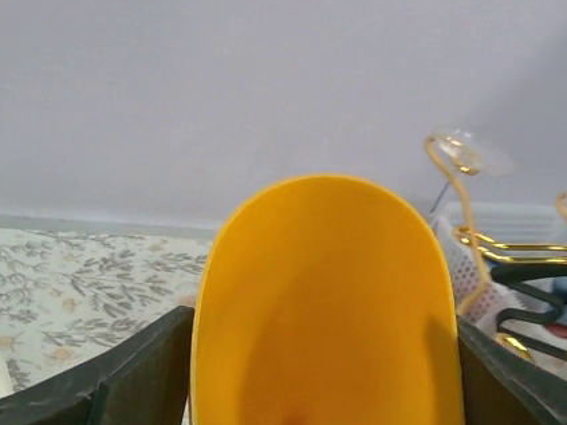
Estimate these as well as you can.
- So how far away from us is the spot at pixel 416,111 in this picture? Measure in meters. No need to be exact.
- approximately 0.67 meters
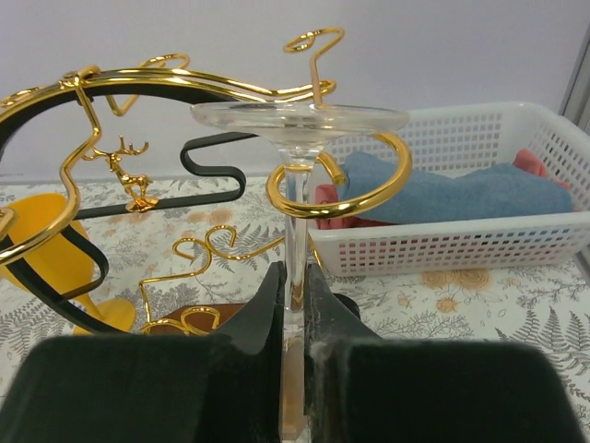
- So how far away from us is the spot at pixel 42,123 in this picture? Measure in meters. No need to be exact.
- approximately 0.68 meters
